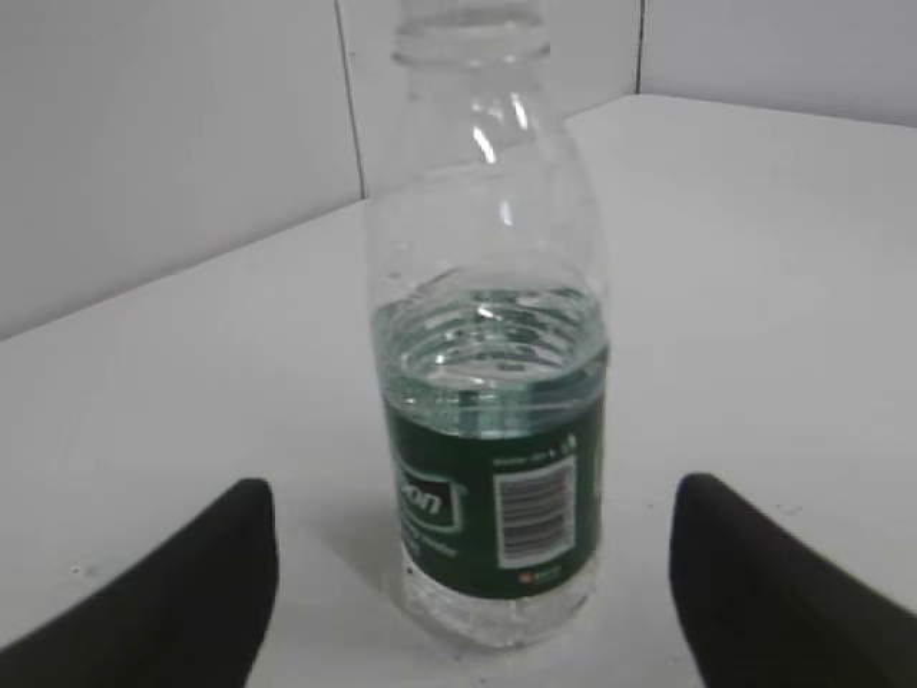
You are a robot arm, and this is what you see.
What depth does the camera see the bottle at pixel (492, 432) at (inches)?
The z-distance from the camera to the bottle at pixel (492, 432) is 6.2 inches.
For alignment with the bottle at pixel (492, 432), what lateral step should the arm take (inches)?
The left-right offset of the bottle at pixel (492, 432) with respect to the end effector is 0.2 inches right.
